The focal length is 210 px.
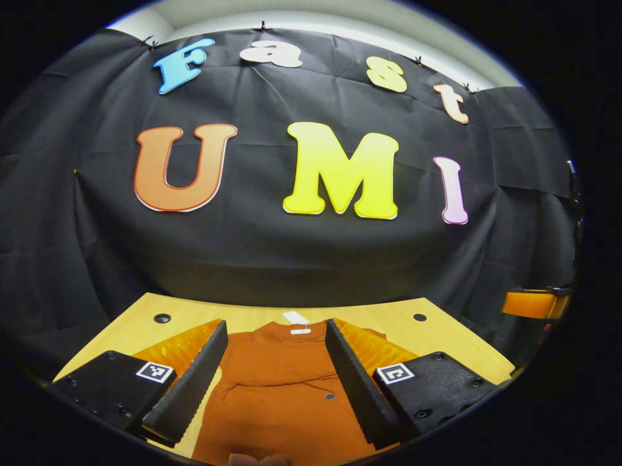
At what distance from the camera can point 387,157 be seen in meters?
0.546

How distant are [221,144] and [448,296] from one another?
3.370ft

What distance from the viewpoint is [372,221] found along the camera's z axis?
55.9 cm

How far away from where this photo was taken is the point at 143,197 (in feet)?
1.380

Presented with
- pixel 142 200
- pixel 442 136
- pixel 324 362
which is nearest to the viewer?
pixel 324 362

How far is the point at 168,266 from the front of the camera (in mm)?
482

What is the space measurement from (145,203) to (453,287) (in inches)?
45.31

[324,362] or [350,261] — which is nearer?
[324,362]

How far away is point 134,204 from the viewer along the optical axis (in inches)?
16.37

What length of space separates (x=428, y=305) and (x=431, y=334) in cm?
20.2

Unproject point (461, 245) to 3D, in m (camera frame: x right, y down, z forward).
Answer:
(0.605, 0.052, 0.665)

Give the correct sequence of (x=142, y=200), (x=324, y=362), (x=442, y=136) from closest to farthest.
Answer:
(x=324, y=362) < (x=142, y=200) < (x=442, y=136)

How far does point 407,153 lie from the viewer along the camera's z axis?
0.562 metres

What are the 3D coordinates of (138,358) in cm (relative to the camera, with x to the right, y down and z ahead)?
(-8.0, 7.0, 5.5)

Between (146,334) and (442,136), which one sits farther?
(442,136)

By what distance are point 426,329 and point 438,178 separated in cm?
54.5

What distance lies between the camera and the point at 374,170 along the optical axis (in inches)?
21.34

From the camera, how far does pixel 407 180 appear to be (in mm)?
570

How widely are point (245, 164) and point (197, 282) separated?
0.395m

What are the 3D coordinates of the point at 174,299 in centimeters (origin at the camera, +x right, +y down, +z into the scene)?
(-42.3, 24.3, 51.9)

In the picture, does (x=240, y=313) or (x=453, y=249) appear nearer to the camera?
(x=240, y=313)

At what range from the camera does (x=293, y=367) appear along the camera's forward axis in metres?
0.306

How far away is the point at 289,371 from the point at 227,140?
24.50 inches
